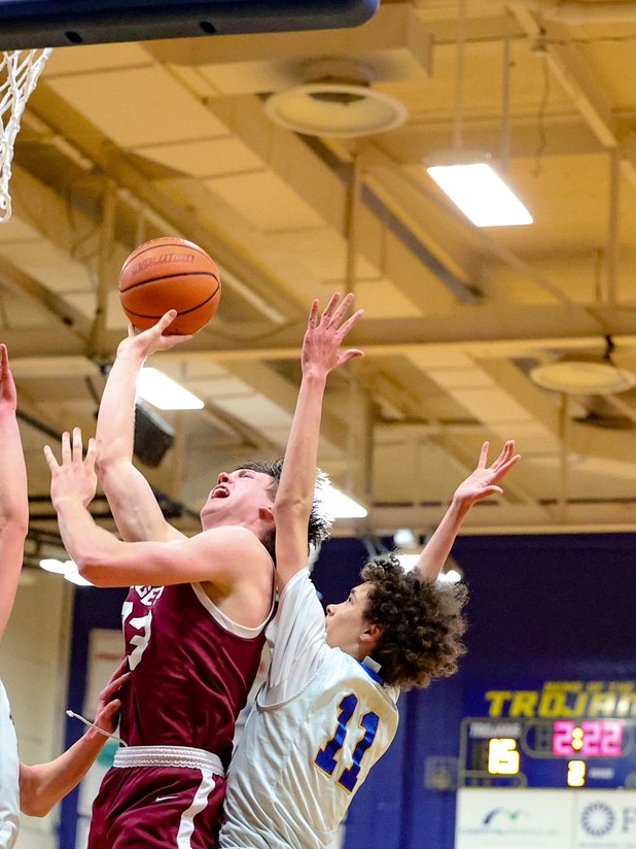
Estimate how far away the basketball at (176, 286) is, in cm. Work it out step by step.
Opposite edges: (118, 286), (221, 286)
Physical size ≈ 29.0 cm
Size in the image = 221 - 118 = 103 px
Focal length ≈ 1700 px
Distance from the camera = focal length * physical size / size in the image = 1700 * 29.0 / 103 = 478.6 cm
